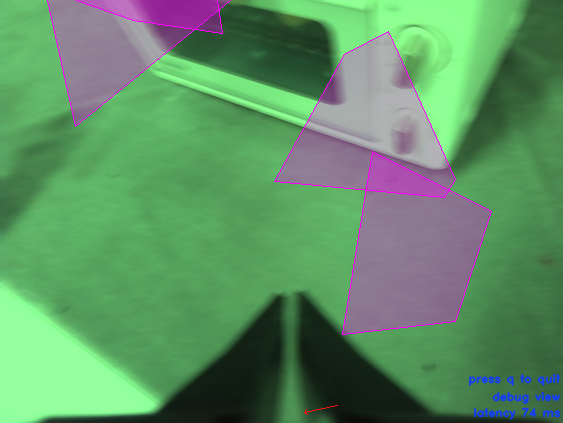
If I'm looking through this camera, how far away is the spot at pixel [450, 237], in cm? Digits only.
35.3
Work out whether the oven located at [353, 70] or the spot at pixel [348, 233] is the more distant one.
spot at pixel [348, 233]
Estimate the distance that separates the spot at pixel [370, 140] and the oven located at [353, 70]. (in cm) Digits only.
8.3
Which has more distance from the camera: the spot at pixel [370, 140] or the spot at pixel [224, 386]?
spot at pixel [370, 140]
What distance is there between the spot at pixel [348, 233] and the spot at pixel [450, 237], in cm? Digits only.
9.0
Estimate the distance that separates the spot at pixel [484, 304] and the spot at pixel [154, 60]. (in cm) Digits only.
44.9
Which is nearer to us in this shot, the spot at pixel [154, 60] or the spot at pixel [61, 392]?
spot at pixel [61, 392]
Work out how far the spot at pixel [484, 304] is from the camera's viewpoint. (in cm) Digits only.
32.3
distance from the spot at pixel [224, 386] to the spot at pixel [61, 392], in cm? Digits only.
37.1
